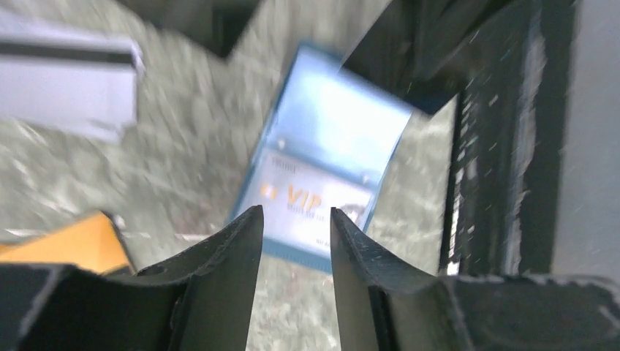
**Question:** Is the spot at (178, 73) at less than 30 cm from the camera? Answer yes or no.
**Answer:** yes

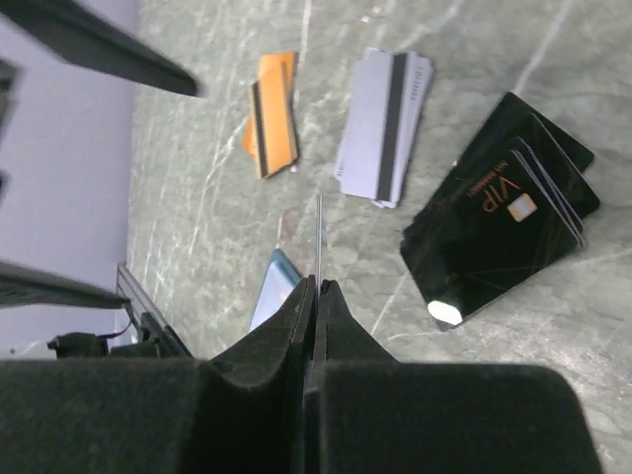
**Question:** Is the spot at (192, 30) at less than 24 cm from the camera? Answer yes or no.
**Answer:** no

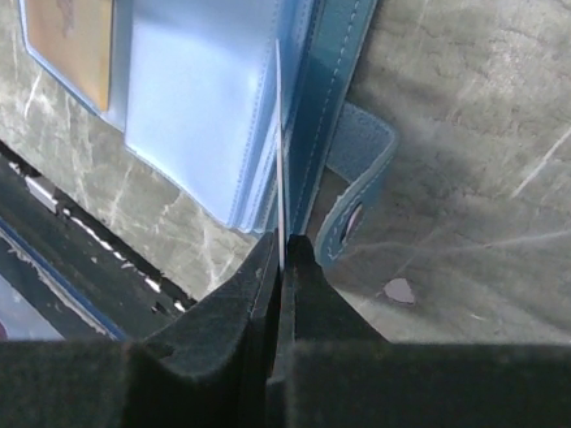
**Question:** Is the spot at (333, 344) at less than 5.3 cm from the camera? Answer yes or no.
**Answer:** yes

